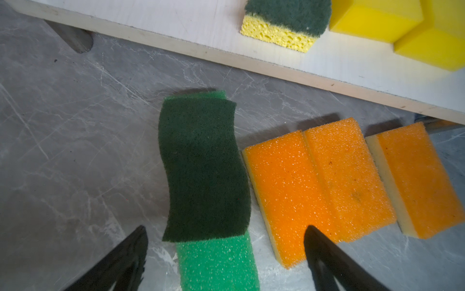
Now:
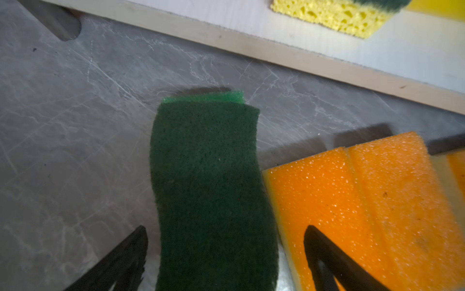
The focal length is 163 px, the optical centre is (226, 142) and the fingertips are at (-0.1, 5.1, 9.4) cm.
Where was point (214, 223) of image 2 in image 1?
[205, 179]
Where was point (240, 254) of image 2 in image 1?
[224, 199]
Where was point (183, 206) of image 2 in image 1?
[184, 169]
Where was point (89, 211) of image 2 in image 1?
[108, 185]
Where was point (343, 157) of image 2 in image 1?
[300, 137]
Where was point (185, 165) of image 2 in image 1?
[184, 141]
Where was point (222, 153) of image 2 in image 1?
[209, 133]
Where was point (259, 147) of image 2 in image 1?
[240, 133]
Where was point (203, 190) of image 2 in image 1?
[197, 158]
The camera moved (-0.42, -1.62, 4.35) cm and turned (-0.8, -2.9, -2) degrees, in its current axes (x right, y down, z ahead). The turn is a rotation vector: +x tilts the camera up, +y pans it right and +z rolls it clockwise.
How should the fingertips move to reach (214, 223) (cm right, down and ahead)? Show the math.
Same point in image 1: (205, 179)
Lens distortion: small
Corrected for the turn = (205, 179) rotated by (0.8, 2.9, 2) degrees = (212, 176)
Shift in y = 176 - 223 = -47 px
Pixels from centre = 176 - 142 = 34 px
Depth = (focal length * move down - pixels from centre * move ahead) / shift = (163 * (-1.62) - 34 * 4.35) / (-47) = (-264.06 - 147.9) / (-47) = -411.96 / (-47) = 8.8 cm
Right of the camera ~ -0.7 cm
Down from the camera ~ 4.0 cm
Offset = (right, down, depth) - fingertips = (-0.7, 4.0, 8.8) - (-0.1, 5.1, 9.4) = (-0.6, -1.1, -0.6) cm
Between the fingers? maybe
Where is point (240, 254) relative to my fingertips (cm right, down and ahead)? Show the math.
Same point in image 1: (224, 199)
Lens distortion: small
Corrected for the turn = (224, 199) rotated by (0.8, 2.9, 2) degrees = (230, 197)
Shift in y = 197 - 254 = -57 px
Pixels from centre = 197 - 142 = 55 px
Depth = (focal length * move down - pixels from centre * move ahead) / shift = (163 * (-1.62) - 55 * 4.35) / (-57) = (-264.06 - 239.25) / (-57) = -503.31 / (-57) = 8.8 cm
Right of the camera ~ 0.7 cm
Down from the camera ~ 5.7 cm
Offset = (right, down, depth) - fingertips = (0.7, 5.7, 8.8) - (-0.1, 5.1, 9.4) = (0.8, 0.6, -0.6) cm
Between the fingers? yes
